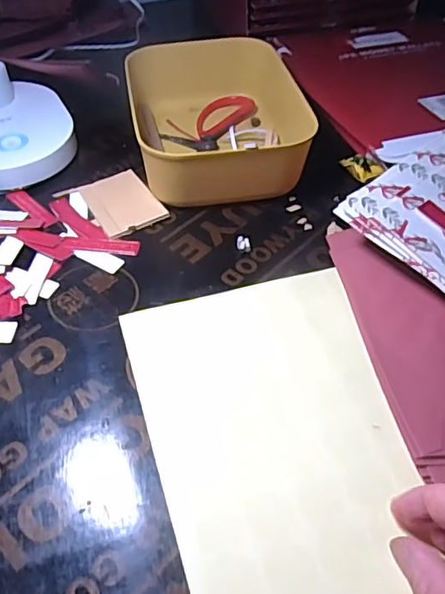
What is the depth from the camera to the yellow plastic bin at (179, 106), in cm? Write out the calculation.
Edges: (131, 122), (318, 122)
True span parallel to the image plane ≈ 16.2 cm
Apparent span = 318 − 131 = 187 px
Focal length ≈ 530 px
Depth = focal length × true span ÷ apparent span = 530 × 16.2 ÷ 187 = 45.9 cm
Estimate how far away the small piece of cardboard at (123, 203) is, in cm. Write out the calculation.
Edges: (77, 189), (169, 215)
True span parallel to the image plane ≈ 7.8 cm
Apparent span = √((169 − 77)² + (215 − 189)²) = 96 px
Depth = focal length × true span ÷ apparent span = 530 × 7.8 ÷ 96 = 43.1 cm
